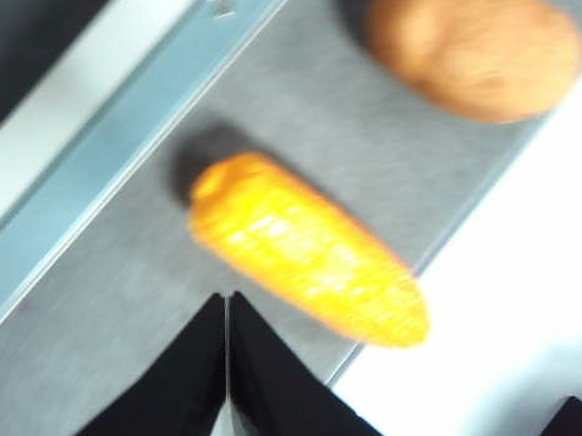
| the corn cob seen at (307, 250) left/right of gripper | right |
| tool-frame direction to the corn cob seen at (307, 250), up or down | down |
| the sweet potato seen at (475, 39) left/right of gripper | right |
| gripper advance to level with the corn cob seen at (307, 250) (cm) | 9.5 |
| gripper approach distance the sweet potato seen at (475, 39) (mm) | 116 |
